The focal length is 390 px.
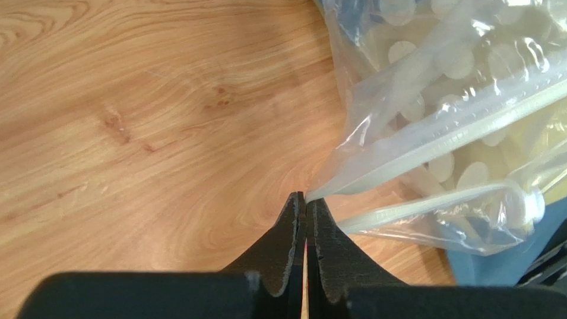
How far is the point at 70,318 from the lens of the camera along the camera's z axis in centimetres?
3.3

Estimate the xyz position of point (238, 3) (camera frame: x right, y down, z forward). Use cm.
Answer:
(-3.9, -13.9, 34.4)

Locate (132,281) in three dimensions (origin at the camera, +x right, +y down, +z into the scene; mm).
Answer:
(-13, 11, 34)

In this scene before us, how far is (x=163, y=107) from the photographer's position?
334 mm

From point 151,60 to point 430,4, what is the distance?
228mm

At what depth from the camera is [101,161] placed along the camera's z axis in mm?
325

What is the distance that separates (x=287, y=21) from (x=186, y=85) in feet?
0.356

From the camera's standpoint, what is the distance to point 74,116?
32.0cm

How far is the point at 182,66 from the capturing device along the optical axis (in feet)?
1.102

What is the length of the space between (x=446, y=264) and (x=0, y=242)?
0.400 m

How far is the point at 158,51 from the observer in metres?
0.332

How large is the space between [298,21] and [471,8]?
15.9 centimetres

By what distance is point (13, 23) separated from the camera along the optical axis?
1.015ft

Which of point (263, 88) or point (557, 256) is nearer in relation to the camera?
point (263, 88)

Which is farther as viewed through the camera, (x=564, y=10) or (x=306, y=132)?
(x=306, y=132)

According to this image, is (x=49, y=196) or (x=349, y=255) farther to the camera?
(x=49, y=196)

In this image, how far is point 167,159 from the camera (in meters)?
0.335
